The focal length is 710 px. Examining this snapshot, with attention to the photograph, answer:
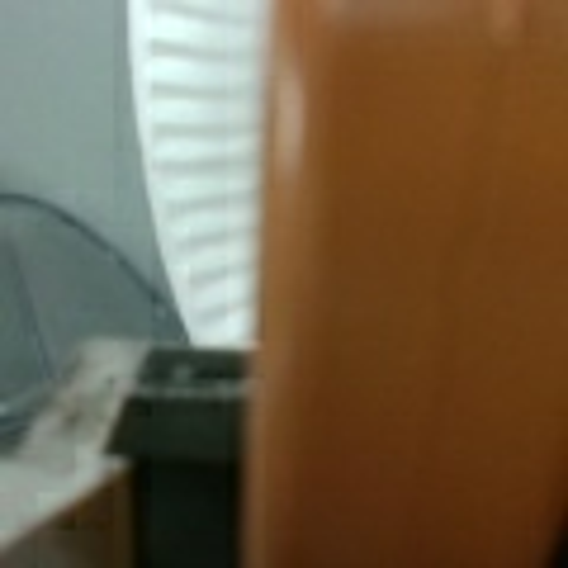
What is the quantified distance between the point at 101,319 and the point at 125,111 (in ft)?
0.212

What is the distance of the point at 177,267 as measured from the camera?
176 mm

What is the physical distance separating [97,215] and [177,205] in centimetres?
7.0

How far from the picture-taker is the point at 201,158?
16.6cm

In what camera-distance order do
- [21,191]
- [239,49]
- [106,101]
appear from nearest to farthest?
[239,49] → [106,101] → [21,191]

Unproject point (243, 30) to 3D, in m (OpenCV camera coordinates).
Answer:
(-0.014, -0.059, 0.154)

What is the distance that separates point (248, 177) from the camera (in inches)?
6.47

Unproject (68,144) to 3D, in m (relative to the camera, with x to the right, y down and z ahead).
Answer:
(-0.076, -0.052, 0.229)

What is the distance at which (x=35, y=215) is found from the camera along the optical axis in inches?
9.89

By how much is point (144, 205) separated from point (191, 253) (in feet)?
0.159

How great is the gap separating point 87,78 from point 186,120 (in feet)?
0.220

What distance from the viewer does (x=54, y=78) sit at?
224 millimetres

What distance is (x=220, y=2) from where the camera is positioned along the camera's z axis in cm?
15.2

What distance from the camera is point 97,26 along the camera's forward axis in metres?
0.205

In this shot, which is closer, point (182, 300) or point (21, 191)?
point (182, 300)

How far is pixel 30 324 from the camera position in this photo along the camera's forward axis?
254 mm

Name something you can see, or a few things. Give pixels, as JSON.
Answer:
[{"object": "bread square", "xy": [414, 286]}]

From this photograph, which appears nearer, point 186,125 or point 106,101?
point 186,125
